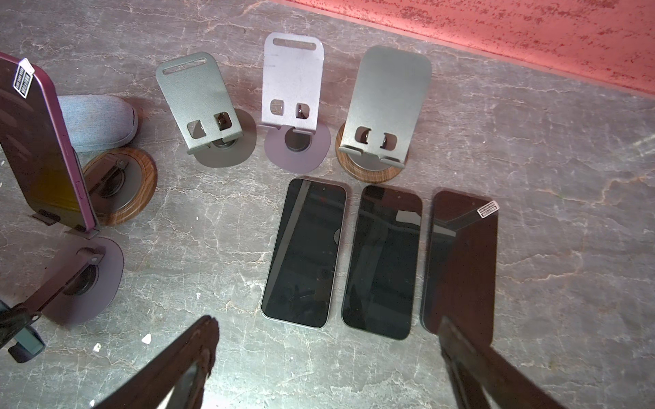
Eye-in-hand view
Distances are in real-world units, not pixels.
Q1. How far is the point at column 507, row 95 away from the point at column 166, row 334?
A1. 50.7 centimetres

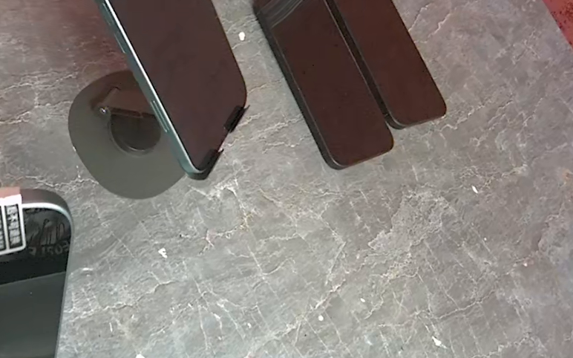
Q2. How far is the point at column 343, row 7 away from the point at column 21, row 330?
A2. 39.3 centimetres

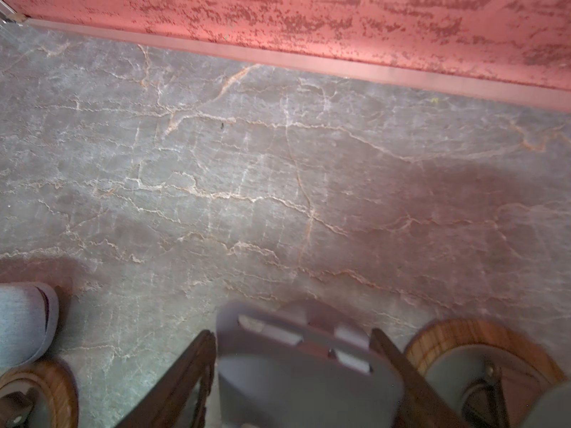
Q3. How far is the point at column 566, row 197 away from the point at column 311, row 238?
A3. 16.7 centimetres

